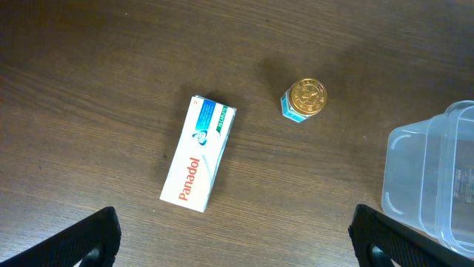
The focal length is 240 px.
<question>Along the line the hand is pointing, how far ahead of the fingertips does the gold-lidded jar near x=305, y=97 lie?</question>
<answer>about 175 mm</answer>
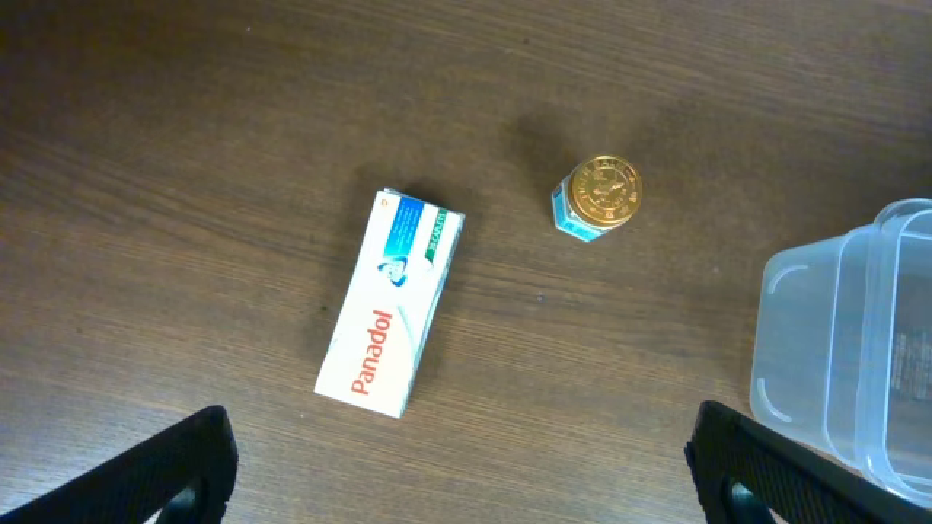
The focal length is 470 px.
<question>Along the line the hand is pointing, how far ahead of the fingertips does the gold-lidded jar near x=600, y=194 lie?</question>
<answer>about 175 mm</answer>
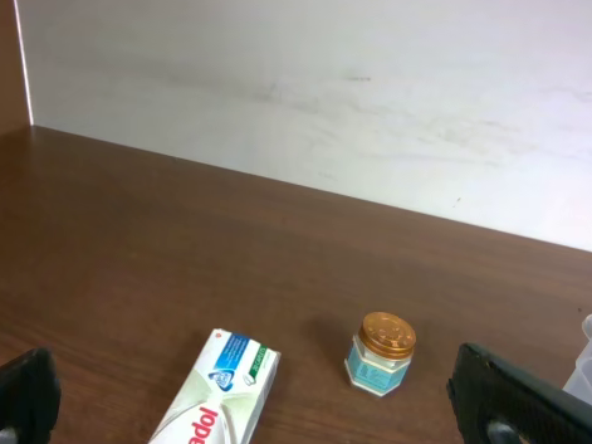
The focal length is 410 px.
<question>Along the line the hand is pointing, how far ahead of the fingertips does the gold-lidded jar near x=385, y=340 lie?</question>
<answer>about 152 mm</answer>
